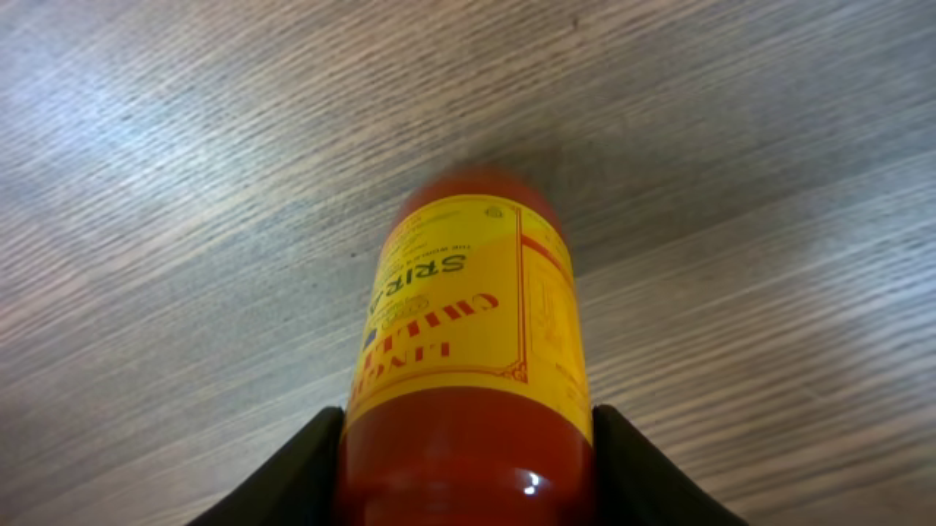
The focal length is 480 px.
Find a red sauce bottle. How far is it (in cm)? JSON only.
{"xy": [465, 450], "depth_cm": 7.3}
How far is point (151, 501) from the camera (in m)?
0.27
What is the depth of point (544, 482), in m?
0.07
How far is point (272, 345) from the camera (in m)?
0.23
